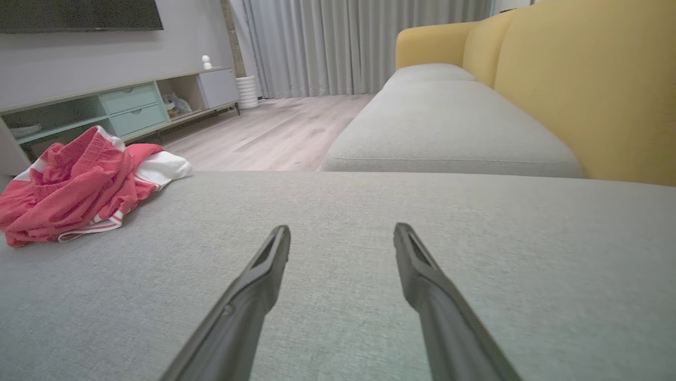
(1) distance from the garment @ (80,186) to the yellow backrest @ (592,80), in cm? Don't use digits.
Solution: Ninety-one centimetres
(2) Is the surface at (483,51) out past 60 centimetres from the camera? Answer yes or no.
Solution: Yes
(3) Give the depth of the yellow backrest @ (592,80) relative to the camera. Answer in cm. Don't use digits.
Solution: Fifty-three centimetres
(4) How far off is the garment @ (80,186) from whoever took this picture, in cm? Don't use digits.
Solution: Thirty centimetres
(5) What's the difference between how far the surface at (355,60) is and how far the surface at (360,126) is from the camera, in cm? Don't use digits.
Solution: Two hundred fifty-nine centimetres
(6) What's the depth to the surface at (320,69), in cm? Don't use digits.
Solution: Three hundred forty-six centimetres
